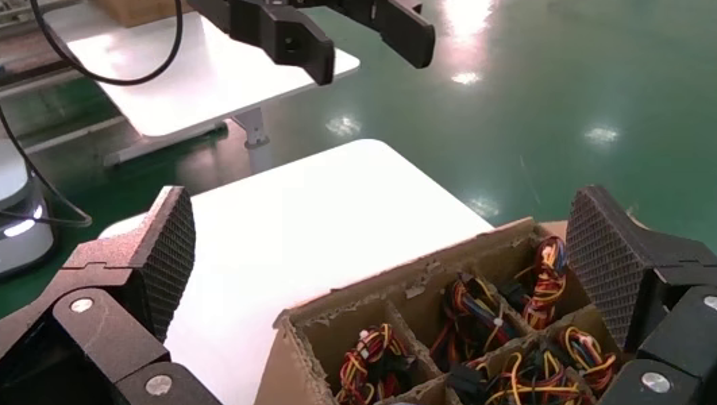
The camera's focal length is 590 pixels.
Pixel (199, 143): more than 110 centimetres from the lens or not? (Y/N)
Y
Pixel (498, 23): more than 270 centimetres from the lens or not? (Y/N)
Y
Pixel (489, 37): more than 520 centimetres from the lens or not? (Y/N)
N
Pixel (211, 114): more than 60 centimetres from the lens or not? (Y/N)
Y
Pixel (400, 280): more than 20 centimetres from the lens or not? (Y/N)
Y
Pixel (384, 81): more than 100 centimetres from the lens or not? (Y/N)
Y
